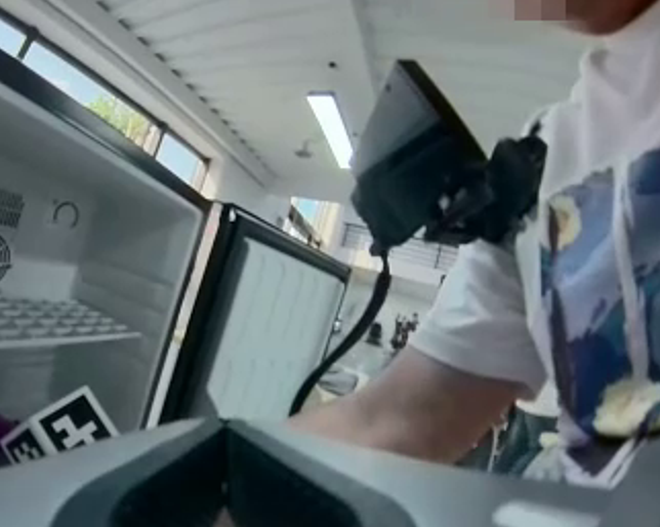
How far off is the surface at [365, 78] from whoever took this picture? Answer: 195.1 centimeters.
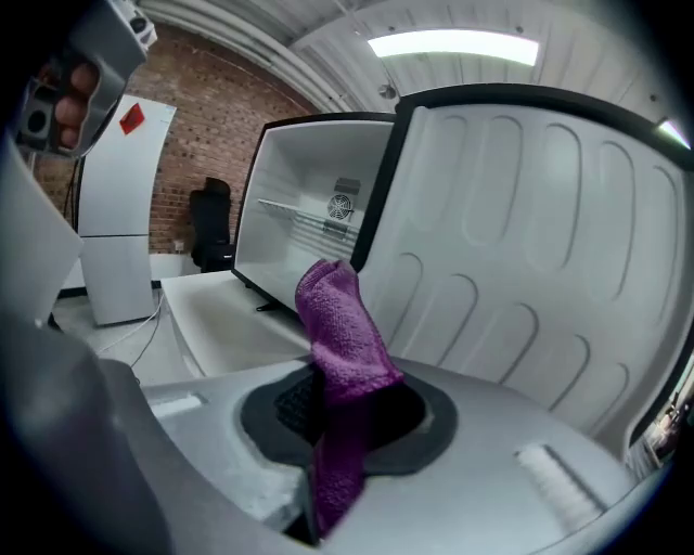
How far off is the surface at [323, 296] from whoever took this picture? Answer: 10.3 centimeters.
